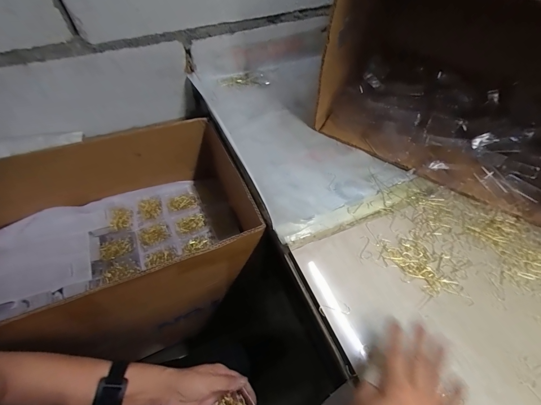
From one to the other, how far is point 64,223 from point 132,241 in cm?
16.8

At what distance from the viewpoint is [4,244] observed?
601 millimetres

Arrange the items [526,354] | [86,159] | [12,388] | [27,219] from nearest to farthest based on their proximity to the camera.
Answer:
[12,388] → [526,354] → [86,159] → [27,219]

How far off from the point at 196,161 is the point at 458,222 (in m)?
0.583

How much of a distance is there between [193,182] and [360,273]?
0.514m

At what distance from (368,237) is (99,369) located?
435 mm

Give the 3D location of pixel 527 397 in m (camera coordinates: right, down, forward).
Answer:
(0.307, 0.233, 0.336)

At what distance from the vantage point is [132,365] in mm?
408

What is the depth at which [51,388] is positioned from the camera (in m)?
0.351

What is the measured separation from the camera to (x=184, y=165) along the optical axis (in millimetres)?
712

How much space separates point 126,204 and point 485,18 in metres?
1.012

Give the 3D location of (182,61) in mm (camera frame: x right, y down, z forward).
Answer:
(-198, -318, 633)

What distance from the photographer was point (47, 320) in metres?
0.398

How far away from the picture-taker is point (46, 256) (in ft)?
1.970

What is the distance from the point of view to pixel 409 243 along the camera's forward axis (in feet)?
1.485

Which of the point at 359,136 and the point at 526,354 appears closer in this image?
the point at 526,354

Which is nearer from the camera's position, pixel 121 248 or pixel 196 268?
pixel 196 268

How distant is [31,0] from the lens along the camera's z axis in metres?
0.455

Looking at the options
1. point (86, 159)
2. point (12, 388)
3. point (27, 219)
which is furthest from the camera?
point (27, 219)

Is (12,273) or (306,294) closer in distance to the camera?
(306,294)

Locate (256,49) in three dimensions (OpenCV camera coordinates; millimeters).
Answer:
(-35, -372, 682)

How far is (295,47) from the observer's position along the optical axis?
700 millimetres

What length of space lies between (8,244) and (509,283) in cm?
93.7
